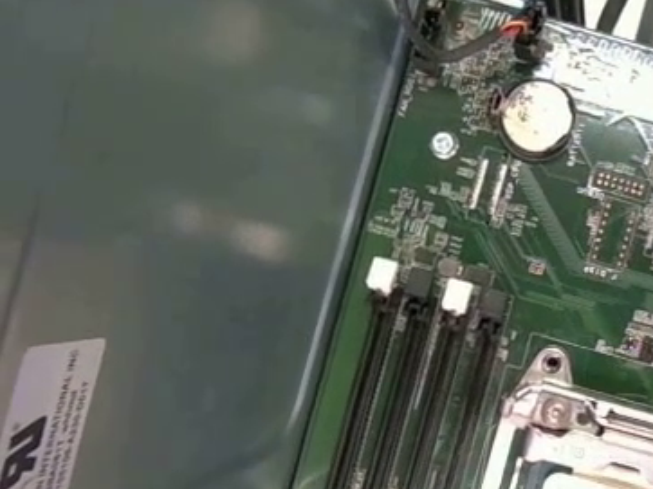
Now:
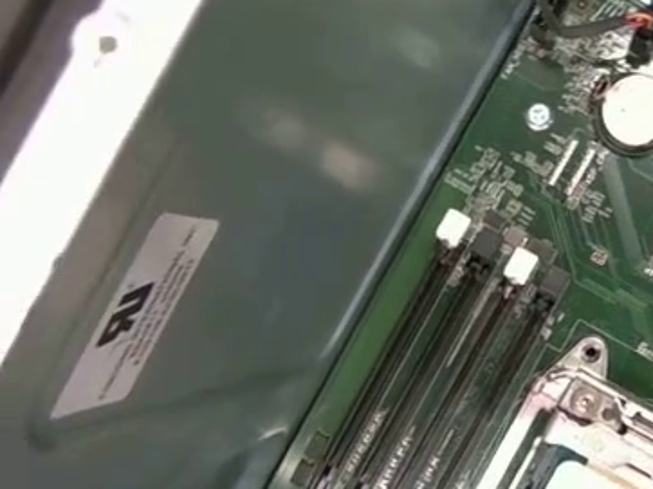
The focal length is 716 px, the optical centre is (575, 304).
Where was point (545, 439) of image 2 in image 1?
[526, 458]
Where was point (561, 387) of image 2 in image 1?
[530, 403]
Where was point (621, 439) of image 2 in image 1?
[600, 440]
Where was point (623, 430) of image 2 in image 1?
[600, 431]
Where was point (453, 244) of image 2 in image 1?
[387, 291]
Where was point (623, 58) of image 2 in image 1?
[512, 68]
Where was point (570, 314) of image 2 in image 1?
[522, 330]
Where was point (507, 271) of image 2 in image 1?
[446, 305]
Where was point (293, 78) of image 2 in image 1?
[141, 181]
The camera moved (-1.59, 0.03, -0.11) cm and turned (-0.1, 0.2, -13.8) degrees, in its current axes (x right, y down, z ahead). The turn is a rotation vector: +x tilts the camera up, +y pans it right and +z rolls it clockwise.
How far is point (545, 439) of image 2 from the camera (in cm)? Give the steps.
In image 1: (526, 458)
Lens distortion: small
Without the rotation = (526, 458) rotated by (0.1, -0.2, 13.8) degrees = (488, 440)
Parallax in x = 488 - 545 = -57 px
Pixels from centre = 488 - 575 = -87 px
Depth = (focal length · move right - pixels from centre · move ahead) / parallax = (716 · (-1.59) - (-87) · (-0.11)) / (-57) = (-1138.44 - 9.57) / (-57) = -1148.01 / (-57) = 20.1 cm
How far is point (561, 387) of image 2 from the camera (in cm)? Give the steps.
In image 1: (530, 403)
Lens distortion: small
Without the rotation = (530, 403) rotated by (0.1, -0.2, 13.8) degrees = (505, 388)
Parallax in x = 505 - 561 = -56 px
Pixels from centre = 505 - 575 = -70 px
Depth = (focal length · move right - pixels from centre · move ahead) / parallax = (716 · (-1.59) - (-70) · (-0.11)) / (-56) = (-1138.44 - 7.7) / (-56) = -1146.14 / (-56) = 20.5 cm
